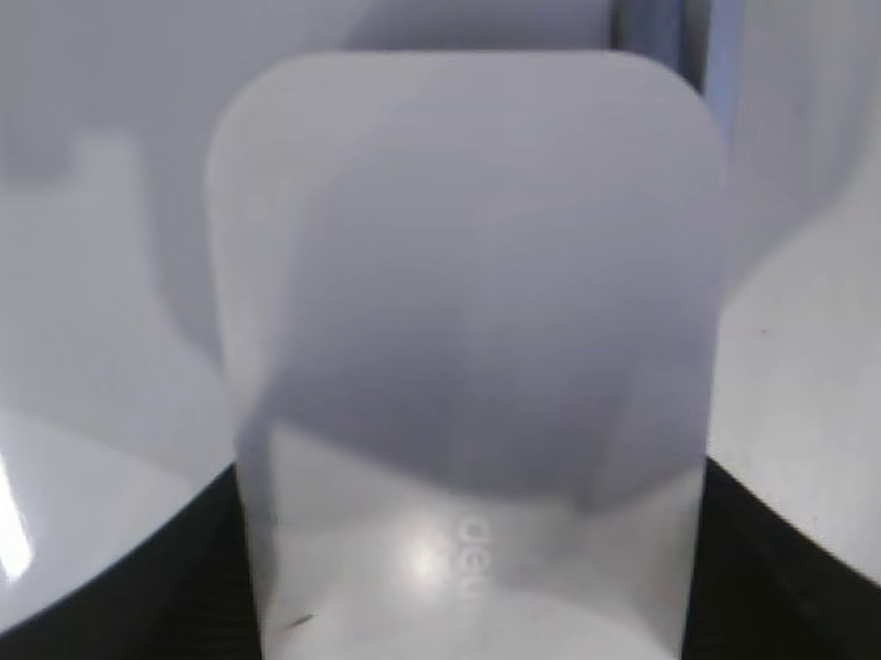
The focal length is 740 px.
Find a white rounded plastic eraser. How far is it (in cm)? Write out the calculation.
Pixel: (469, 367)
Endpoints: (232, 390), (709, 390)
Size in the image = 709 - 232 = 477 px
True size: about 5.9 cm
Depth = focal length * true size / size in the image = 740 * 5.9 / 477 = 9.2 cm
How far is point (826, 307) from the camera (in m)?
0.137
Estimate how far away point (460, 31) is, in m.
0.107
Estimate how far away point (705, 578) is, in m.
0.099
